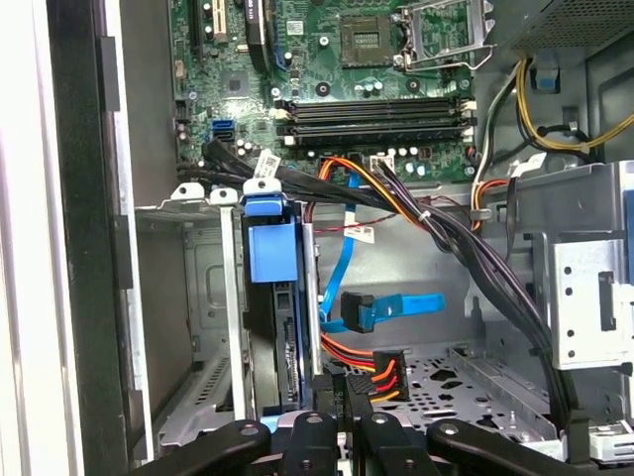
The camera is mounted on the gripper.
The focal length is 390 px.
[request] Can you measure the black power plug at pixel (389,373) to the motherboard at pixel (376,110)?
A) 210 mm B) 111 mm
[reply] A) 210 mm
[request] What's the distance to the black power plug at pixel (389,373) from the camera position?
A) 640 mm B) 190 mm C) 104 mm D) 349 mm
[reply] B) 190 mm
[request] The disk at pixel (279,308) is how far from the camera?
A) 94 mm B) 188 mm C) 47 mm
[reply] B) 188 mm
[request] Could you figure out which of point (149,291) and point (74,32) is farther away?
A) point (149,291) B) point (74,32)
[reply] A) point (149,291)
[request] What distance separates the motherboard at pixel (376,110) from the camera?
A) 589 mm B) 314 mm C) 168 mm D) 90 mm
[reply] B) 314 mm
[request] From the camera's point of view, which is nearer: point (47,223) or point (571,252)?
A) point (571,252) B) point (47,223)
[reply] A) point (571,252)
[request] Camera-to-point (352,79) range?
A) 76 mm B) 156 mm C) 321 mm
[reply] C) 321 mm
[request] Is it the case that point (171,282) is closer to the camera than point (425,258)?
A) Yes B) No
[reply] A) Yes
